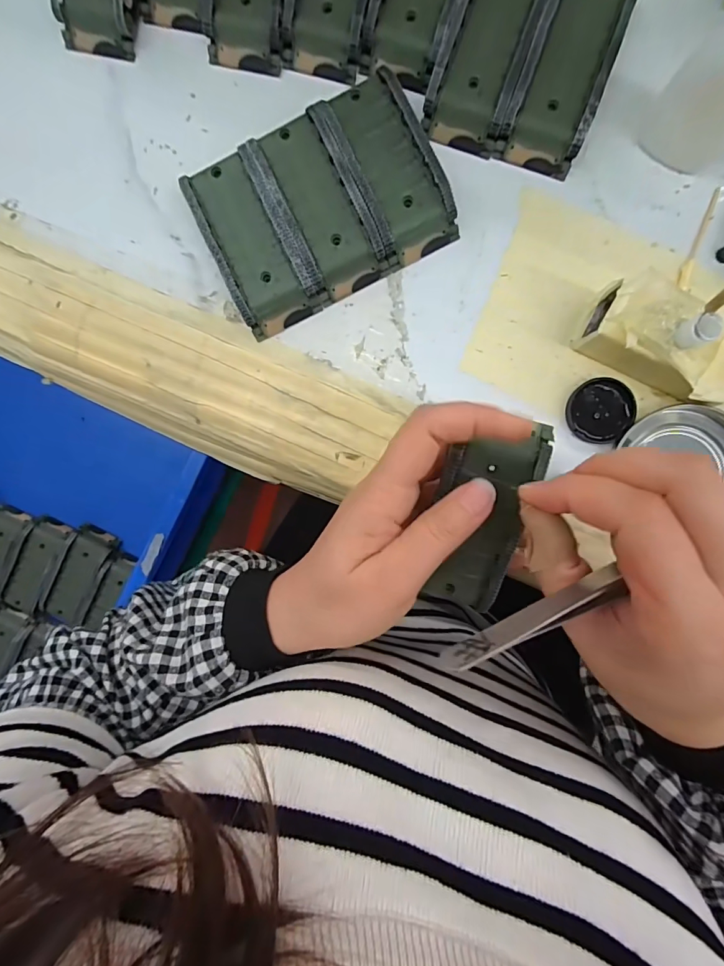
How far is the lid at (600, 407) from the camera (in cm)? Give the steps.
Opposite edges: (564, 411), (636, 411)
True size ≈ 4.0 cm
Apparent size = 636 − 564 = 72 px
Focal length ≈ 440 px
Distance = focal length × true size ÷ apparent size = 440 × 4.0 ÷ 72 = 24.4 cm
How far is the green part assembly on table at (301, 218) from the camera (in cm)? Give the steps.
Opposite edges: (213, 259), (431, 146)
True size ≈ 13.7 cm
Apparent size = √((431 − 213)² + (259 − 146)²) = 246 px
Distance = focal length × true size ÷ apparent size = 440 × 13.7 ÷ 246 = 24.5 cm
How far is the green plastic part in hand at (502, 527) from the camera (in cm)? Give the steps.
Opposite edges: (536, 423), (477, 613)
True size ≈ 9.6 cm
Apparent size = √((536 − 477)² + (613 − 423)²) = 199 px
Distance = focal length × true size ÷ apparent size = 440 × 9.6 ÷ 199 = 21.2 cm
